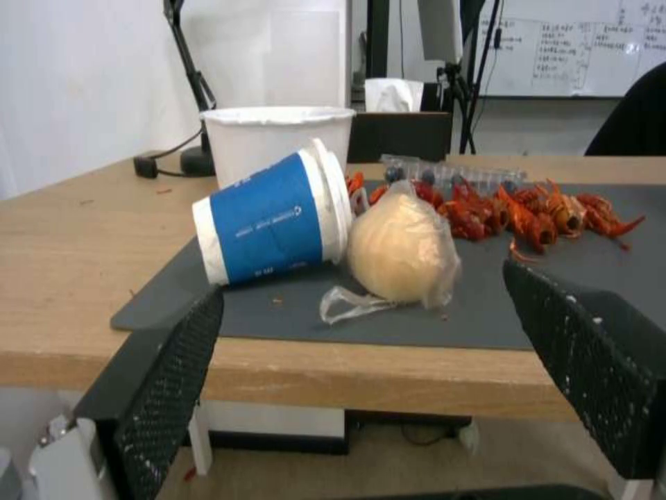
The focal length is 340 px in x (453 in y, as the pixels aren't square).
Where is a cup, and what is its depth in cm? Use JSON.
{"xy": [274, 219], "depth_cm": 27.5}
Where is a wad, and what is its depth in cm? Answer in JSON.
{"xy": [403, 250], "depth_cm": 25.5}
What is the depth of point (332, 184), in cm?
27.7
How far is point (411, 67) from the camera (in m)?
2.468
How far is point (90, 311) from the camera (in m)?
0.270
